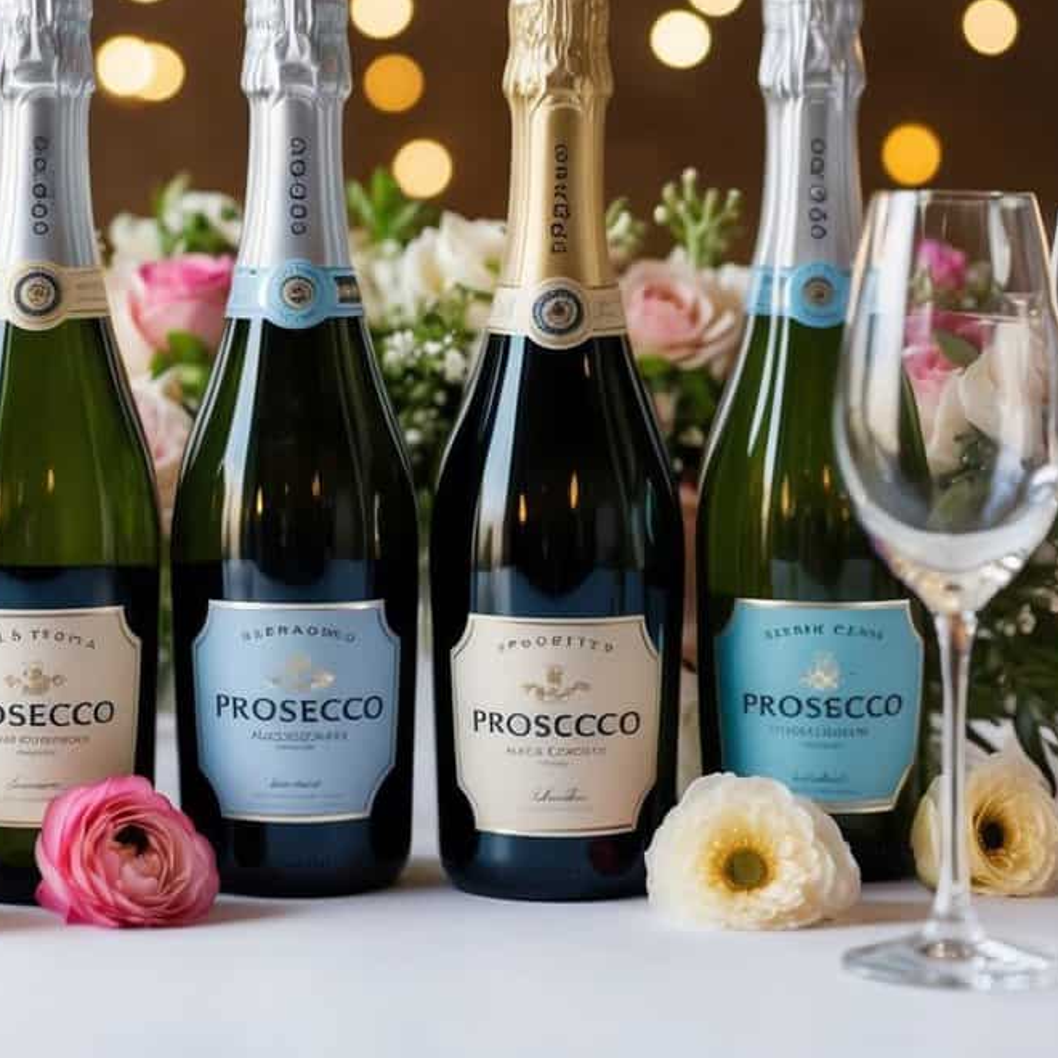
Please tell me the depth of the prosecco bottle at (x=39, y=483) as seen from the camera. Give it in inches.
Its depth is about 49.0 in.
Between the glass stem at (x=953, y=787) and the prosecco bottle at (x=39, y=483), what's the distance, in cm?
I'd say 36.0 cm.
